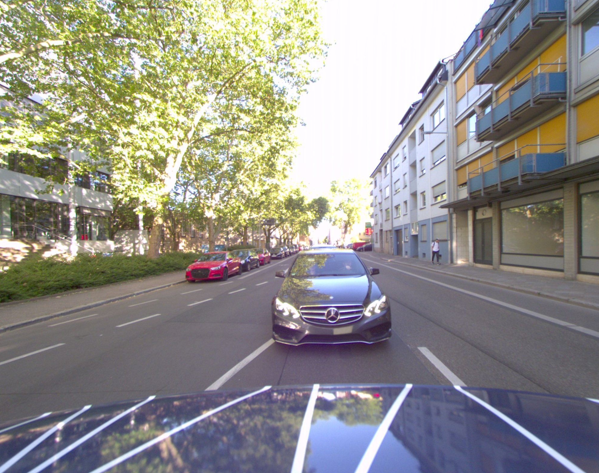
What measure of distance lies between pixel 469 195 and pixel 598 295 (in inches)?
266

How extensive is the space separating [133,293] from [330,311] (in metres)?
9.86

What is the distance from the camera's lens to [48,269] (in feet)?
34.8

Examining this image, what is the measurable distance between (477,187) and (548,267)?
437 cm

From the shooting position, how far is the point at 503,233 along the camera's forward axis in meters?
12.5

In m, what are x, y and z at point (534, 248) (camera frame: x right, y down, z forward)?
(11.44, 0.61, 12.48)

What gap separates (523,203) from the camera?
1124cm

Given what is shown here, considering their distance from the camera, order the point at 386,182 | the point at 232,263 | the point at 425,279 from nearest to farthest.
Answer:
the point at 425,279 < the point at 232,263 < the point at 386,182

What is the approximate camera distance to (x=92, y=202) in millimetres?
27410

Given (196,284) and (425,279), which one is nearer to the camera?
(425,279)

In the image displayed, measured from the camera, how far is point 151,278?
47.4 ft

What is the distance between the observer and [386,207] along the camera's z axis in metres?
35.6

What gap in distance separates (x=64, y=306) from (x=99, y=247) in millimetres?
22919

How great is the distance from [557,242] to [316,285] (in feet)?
47.0

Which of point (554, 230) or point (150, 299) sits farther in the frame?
point (554, 230)

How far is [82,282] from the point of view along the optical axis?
1072 centimetres

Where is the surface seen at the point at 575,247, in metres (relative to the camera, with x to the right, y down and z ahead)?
(9.43, 0.38, 8.68)

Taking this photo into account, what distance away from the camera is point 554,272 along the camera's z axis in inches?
376

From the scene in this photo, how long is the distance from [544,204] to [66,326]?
51.8 ft

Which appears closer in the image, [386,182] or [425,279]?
[425,279]

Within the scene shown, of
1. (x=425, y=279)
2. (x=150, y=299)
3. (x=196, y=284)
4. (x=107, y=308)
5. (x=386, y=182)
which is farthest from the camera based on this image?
(x=386, y=182)

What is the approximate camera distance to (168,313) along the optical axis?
746 cm

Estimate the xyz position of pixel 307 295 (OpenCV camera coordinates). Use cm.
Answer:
(14, 93, 422)
